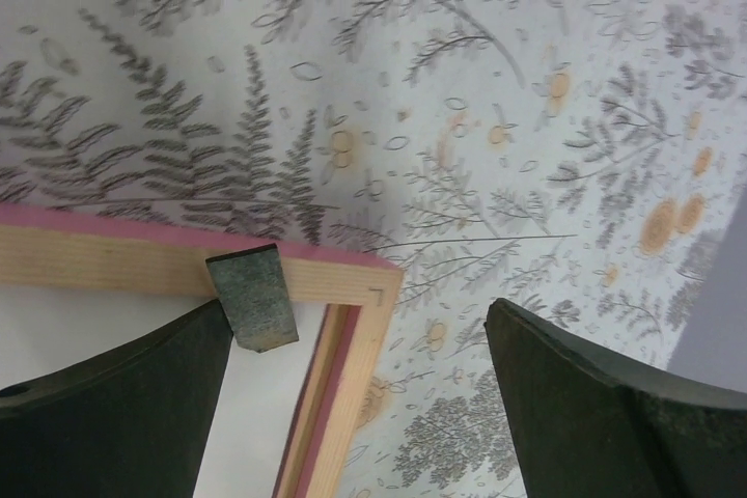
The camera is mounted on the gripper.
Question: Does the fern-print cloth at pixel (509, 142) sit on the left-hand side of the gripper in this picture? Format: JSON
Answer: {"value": false}

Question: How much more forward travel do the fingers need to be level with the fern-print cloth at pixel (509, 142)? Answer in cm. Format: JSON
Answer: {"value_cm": 8.9}

